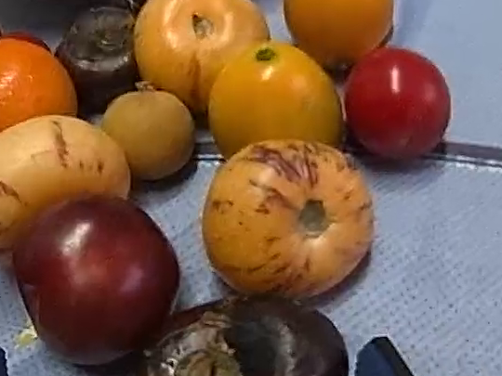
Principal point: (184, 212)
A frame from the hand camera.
**Question:** Along the camera axes (x forward, y right, z up), how far is the dark red plum from the camera in each direction? Give signed values in meters.
**Answer:** [0.121, -0.018, -0.016]

